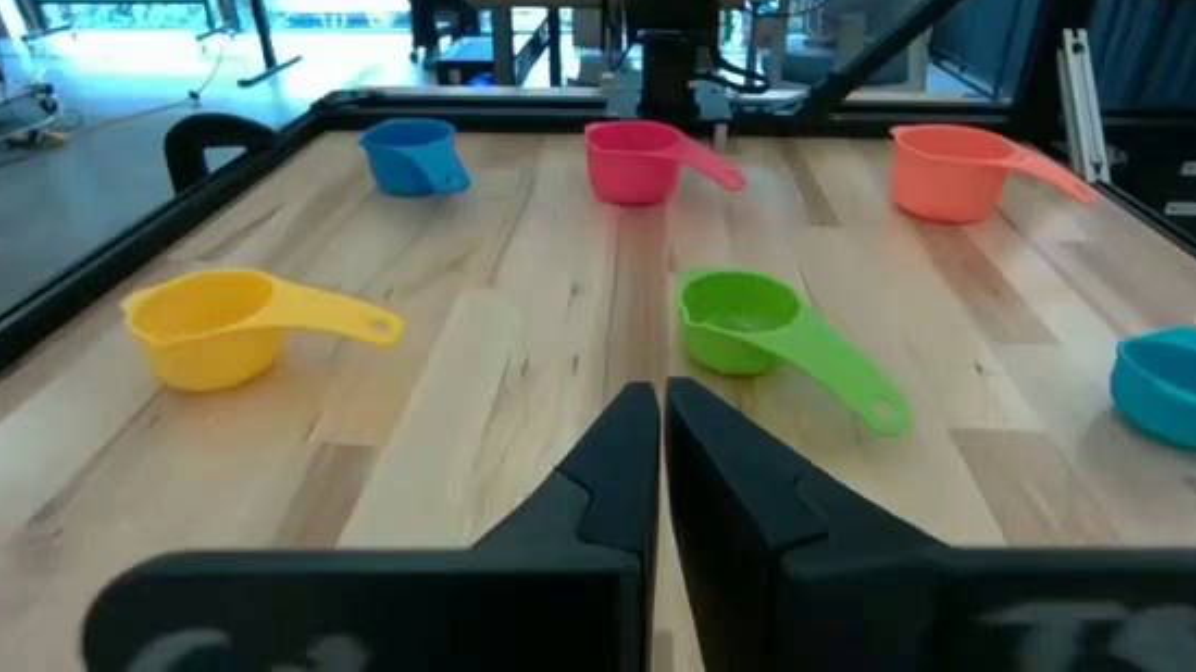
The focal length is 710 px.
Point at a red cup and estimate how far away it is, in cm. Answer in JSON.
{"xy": [640, 148], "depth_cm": 60.0}
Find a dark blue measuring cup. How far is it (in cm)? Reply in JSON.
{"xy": [403, 170], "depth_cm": 57.9}
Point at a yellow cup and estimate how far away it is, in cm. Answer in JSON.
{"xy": [216, 301], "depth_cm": 40.2}
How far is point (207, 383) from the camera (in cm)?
36.7
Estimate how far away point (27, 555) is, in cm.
28.4
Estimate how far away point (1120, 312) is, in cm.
43.9
